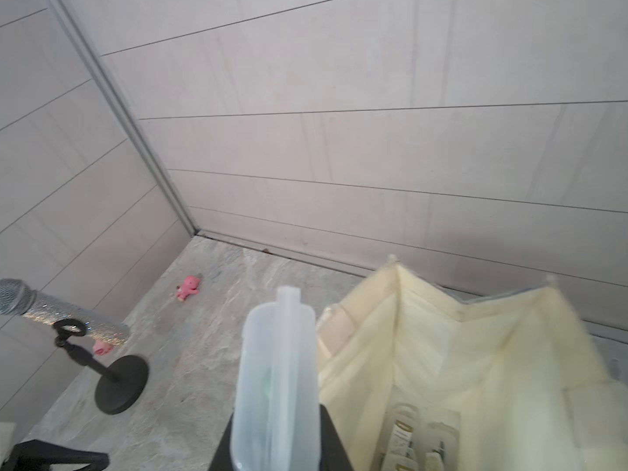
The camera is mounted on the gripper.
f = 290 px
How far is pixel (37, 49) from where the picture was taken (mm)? 521 mm
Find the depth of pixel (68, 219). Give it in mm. 600 mm
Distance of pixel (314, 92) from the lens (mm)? 464 mm
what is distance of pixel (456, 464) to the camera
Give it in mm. 403 mm
